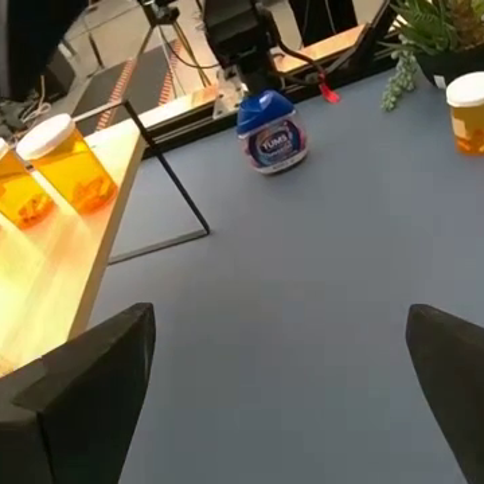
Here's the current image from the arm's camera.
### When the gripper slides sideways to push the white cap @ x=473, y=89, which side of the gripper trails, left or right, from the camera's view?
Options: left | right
left

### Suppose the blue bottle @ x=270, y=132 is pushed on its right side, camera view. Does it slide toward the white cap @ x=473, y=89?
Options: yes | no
no

